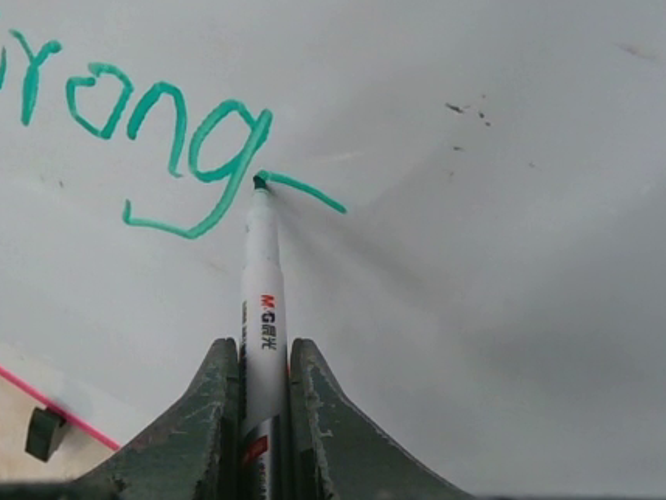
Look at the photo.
camera to the white green-tipped marker at [264, 289] distance pls
[millimetres] Answer in JSON.
Answer: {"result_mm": 147}
Tell me the depth offset from the spot at [492, 418] to the spot at [114, 309]. [millimetres] Answer in JSON.
Answer: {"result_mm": 65}
How far away from the viewer does the spot at [117, 179] sit in millimetres? Answer in JSON.
Answer: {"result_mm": 212}
How much distance separates the camera from the spot at [419, 89] in millimetres? Answer in JSON.
Answer: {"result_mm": 150}
Tell me which of the spot at [409, 176] and the spot at [255, 440] sits nearer to the lens. Answer in JSON.
Answer: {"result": "spot at [255, 440]"}
Range to the spot at [607, 468] in millimetres? Answer in JSON.
Answer: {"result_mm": 179}
Distance from the spot at [419, 89] to the white green-tipped marker at [264, 289] in millimetres? Answer in JSON.
Answer: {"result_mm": 56}
Quick check: how far is the spot at [492, 418] from the spot at [607, 468] in millimetres? Answer in JSON.
Answer: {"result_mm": 31}
